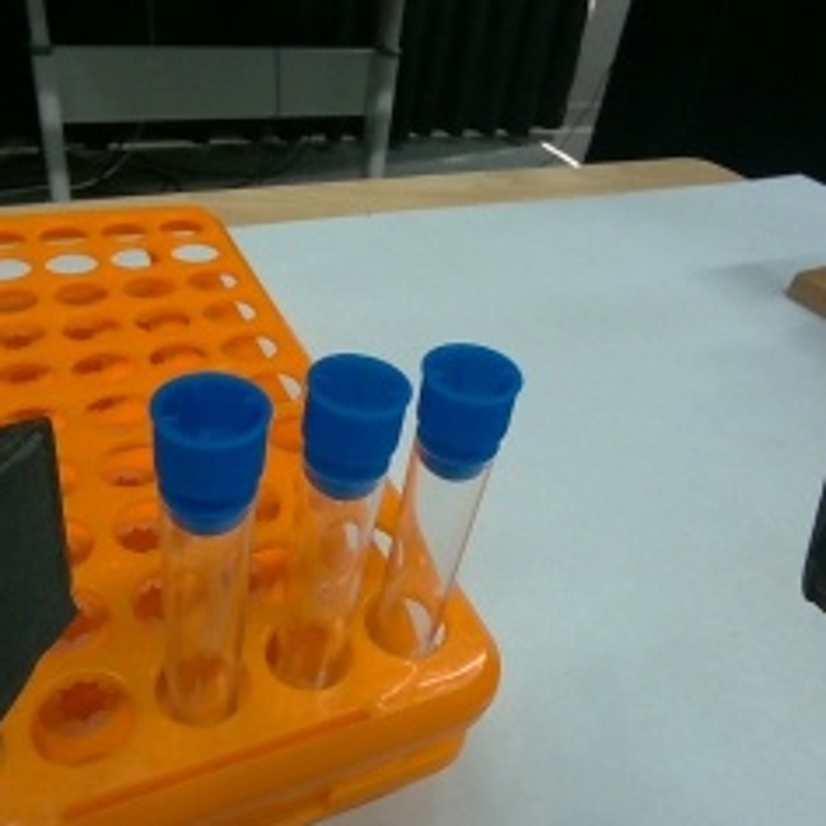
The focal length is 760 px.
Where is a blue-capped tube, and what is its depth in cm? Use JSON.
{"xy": [470, 376], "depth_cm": 12.7}
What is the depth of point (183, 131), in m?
2.095
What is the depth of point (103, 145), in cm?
203.2
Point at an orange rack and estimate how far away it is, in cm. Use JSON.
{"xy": [40, 309], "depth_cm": 24.7}
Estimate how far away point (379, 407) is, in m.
0.114
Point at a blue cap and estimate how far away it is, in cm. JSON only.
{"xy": [211, 411], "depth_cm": 10.5}
